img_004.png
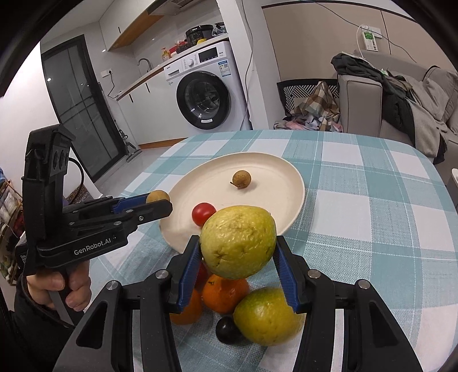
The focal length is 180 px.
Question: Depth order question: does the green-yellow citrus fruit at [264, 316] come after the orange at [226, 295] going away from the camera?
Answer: No.

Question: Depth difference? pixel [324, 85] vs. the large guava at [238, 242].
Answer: About 97.4cm.

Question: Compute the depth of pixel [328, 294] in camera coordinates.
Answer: About 5.9cm.

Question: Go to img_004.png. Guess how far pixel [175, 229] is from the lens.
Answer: About 22.5cm.

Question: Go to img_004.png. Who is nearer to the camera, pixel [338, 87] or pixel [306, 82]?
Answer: Pixel [338, 87].

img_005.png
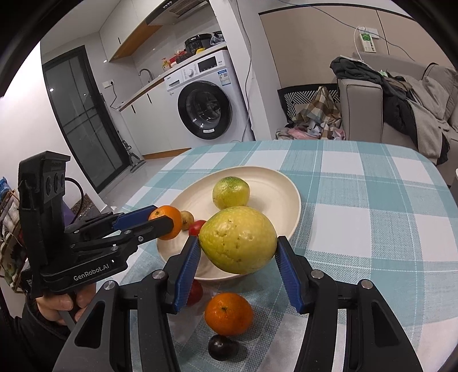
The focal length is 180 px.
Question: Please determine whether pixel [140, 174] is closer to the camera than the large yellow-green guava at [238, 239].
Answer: No.

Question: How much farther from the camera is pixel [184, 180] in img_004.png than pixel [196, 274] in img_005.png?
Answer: 9.9cm.

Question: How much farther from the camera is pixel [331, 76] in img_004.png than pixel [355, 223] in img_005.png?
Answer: 85.7cm.

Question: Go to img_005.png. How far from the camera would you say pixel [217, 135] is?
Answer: About 124.0cm.

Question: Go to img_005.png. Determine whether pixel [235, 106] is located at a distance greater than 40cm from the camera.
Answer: Yes.

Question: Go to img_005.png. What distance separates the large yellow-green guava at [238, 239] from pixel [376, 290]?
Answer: About 8.1cm.

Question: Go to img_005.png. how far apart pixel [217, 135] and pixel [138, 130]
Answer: About 132.1cm.

